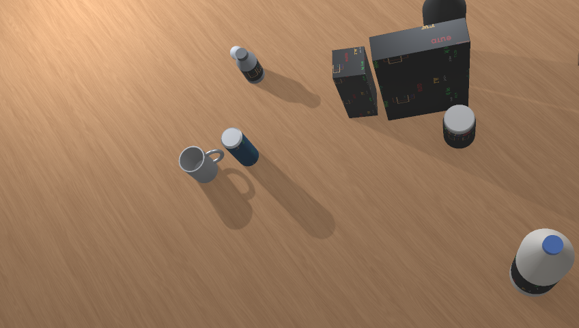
The camera sees the can seen at (239, 146) at a depth of 5 feet.
The distance between the lens and the bottle seen at (249, 65) is 5 feet.
From where the picture was taken, the box seen at (422, 68) is about 4 feet away.
From the lens, the jar seen at (459, 126) is about 4 feet away.
The range from the camera to pixel (175, 181) is 5 feet.
The distance between the lens and pixel (229, 146) is 5 feet.
Measured from the camera, pixel (0, 295) is 5 feet away.
